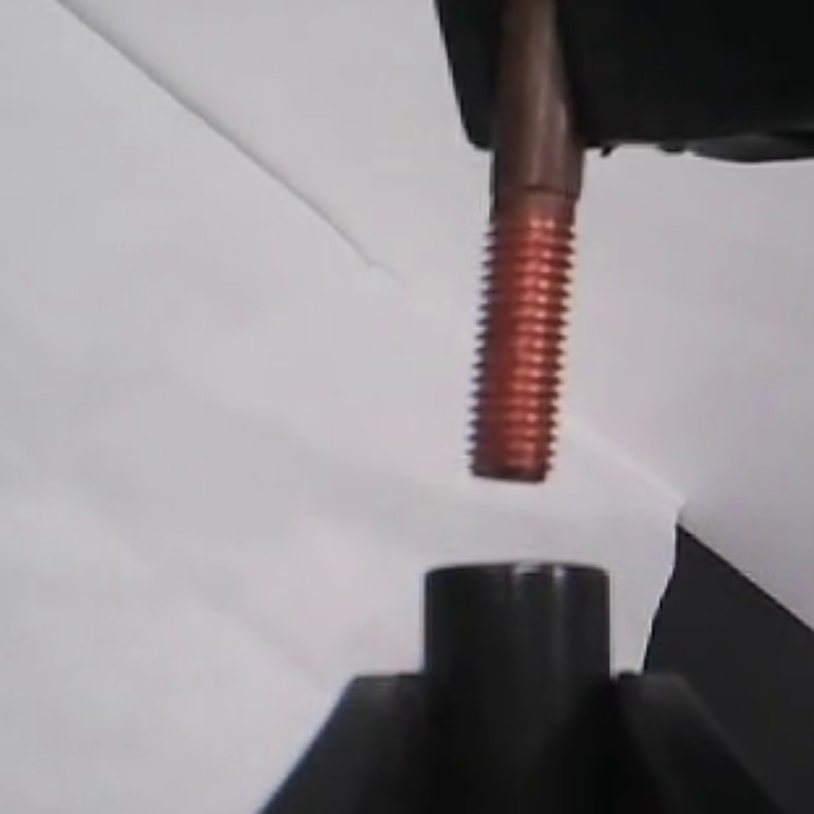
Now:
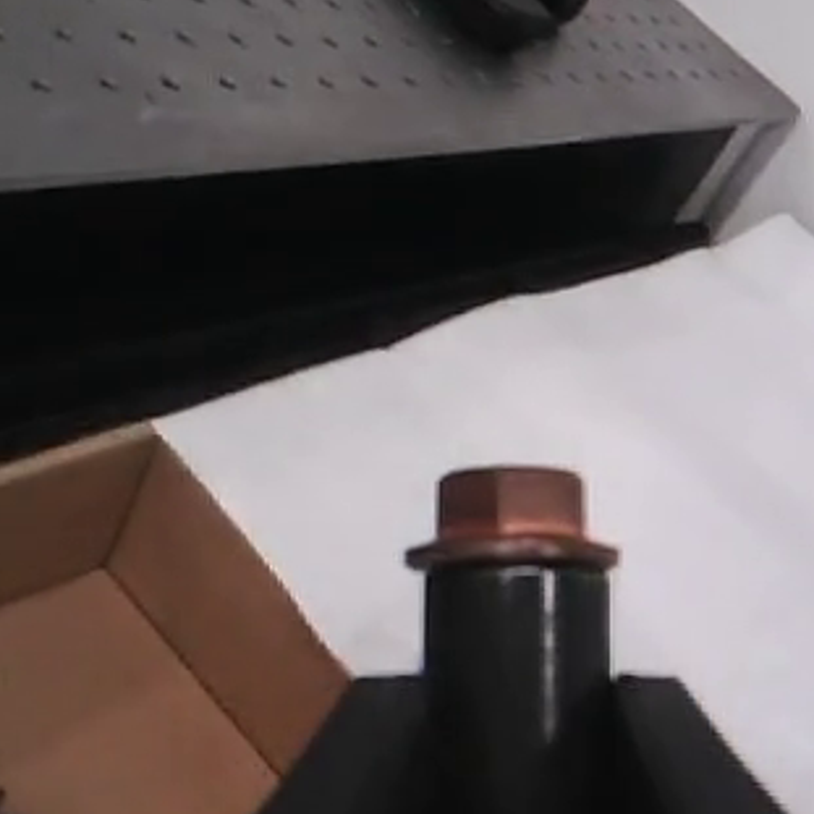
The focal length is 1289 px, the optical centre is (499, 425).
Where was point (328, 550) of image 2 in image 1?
out of view
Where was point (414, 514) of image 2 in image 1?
out of view
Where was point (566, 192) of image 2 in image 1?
out of view
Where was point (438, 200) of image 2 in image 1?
out of view
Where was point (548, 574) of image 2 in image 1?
moved
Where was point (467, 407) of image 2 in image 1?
out of view
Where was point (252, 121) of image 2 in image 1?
out of view
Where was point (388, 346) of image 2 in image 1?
out of view
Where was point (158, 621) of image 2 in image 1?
out of view
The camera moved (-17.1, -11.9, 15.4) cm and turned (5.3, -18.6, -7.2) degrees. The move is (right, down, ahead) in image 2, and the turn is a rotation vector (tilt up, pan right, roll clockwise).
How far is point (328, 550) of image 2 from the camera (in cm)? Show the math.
Same point in image 1: out of view, so can't triangulate
Depth ≈ 37.5 cm
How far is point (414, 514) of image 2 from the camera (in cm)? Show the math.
Same point in image 1: out of view, so can't triangulate
Depth ≈ 40.5 cm
